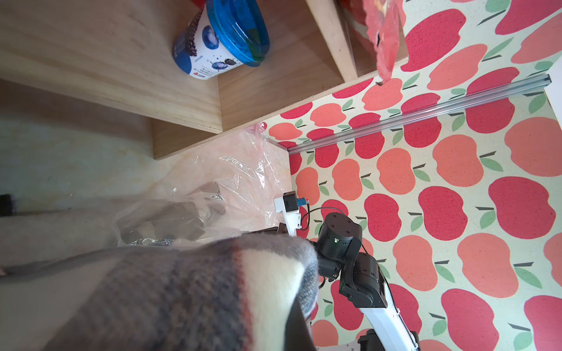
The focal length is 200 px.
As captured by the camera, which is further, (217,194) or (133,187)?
(217,194)

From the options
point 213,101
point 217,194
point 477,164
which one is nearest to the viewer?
point 213,101

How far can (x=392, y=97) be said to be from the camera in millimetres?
718

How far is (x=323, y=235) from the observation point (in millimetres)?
355

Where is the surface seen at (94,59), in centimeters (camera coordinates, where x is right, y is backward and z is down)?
(-18.1, -19.4, -10.4)

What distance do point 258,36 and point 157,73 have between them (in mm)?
137

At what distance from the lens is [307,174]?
1.048 meters

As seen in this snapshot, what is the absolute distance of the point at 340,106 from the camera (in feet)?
2.445

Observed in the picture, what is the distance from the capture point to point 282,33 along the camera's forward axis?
0.278 metres

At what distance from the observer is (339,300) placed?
2.904 ft

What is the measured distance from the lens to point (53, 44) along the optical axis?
0.170 metres

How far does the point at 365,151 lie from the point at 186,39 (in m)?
0.849

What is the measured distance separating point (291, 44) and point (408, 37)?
39.3cm

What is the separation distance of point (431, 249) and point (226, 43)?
92.0 centimetres

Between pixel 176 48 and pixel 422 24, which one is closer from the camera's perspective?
pixel 176 48

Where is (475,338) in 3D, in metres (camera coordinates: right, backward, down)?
(0.659, -0.652, 0.517)

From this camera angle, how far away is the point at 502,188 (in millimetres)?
667

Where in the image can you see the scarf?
[182,289]
